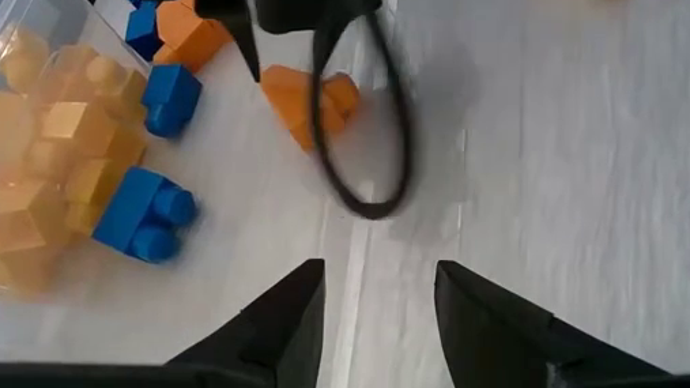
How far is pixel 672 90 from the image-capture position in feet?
0.892

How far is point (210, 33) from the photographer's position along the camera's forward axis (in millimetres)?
388

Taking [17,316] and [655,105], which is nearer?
[655,105]

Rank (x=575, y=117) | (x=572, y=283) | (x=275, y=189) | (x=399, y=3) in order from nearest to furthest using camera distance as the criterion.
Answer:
1. (x=572, y=283)
2. (x=575, y=117)
3. (x=275, y=189)
4. (x=399, y=3)

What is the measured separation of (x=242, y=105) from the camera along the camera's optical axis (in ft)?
1.209

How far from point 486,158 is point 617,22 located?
12.7cm

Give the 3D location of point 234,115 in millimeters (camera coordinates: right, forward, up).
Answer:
(-93, 368, 66)

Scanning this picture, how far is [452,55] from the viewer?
0.327m

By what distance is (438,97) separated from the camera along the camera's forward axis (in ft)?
1.040

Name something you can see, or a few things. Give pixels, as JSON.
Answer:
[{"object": "cable", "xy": [362, 132]}]

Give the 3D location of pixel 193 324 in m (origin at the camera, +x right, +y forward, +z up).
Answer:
(-0.107, 0.304, -0.092)

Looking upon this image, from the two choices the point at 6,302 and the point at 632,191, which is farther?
the point at 6,302

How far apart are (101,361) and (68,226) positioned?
0.106 meters

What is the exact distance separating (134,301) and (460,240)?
0.243m

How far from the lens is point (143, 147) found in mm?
373

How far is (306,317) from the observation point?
8.0 centimetres

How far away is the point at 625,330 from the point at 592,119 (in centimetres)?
12.7

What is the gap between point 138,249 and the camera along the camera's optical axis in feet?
1.009
